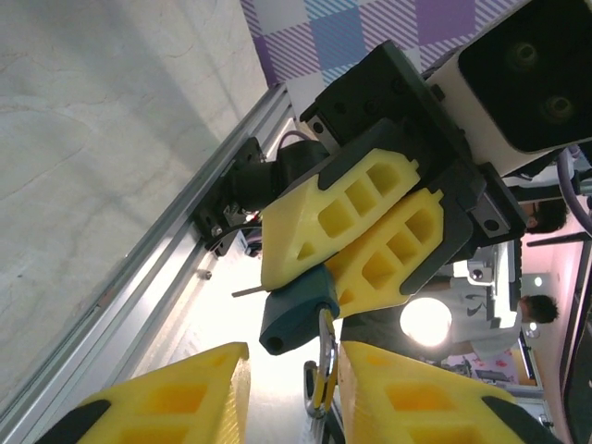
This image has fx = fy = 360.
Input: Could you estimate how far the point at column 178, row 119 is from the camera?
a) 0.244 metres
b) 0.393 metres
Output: b)
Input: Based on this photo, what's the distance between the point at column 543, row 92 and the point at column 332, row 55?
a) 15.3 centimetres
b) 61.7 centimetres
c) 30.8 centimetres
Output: b)
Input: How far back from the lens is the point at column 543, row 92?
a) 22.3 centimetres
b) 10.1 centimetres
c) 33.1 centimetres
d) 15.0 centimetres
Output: b)
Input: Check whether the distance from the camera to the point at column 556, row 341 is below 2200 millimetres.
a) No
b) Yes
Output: a)
